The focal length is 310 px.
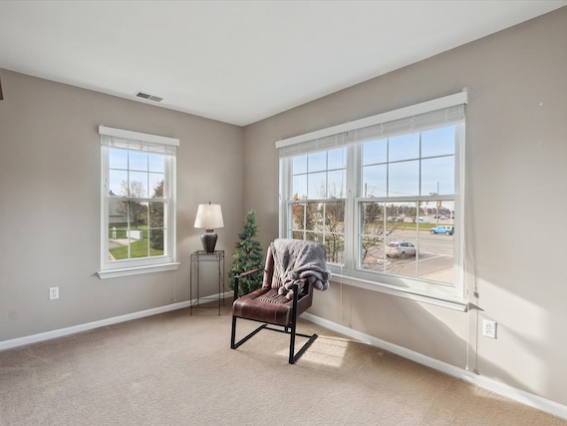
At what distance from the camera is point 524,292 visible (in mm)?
2037

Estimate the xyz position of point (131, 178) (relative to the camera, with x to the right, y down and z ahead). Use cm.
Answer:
(-177, -40, 357)

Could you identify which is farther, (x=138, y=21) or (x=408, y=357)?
(x=408, y=357)

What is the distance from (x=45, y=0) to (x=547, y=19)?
3144mm

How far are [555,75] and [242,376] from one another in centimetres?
296

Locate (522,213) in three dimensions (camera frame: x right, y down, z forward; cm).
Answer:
(161, 1, 205)

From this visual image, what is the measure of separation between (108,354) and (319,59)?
311 cm

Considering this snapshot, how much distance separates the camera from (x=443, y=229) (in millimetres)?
2503

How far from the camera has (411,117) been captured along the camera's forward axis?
260 cm

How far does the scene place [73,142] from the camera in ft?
10.1

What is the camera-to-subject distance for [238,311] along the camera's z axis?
275cm

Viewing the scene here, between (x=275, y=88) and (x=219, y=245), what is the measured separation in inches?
88.0

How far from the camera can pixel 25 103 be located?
2821 millimetres

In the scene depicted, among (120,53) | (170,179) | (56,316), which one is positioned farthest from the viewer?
(170,179)

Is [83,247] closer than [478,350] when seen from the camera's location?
No

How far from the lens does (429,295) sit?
2488 millimetres

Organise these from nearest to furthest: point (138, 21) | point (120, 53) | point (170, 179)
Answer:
point (138, 21)
point (120, 53)
point (170, 179)

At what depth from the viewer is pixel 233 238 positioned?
444 cm

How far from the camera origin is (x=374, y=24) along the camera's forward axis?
208 centimetres

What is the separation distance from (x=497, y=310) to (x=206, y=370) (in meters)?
2.21

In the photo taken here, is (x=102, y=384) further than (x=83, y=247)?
No

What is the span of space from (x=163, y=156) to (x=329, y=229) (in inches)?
87.8

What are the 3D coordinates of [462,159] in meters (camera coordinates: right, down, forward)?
(1.38, -0.41, 2.35)
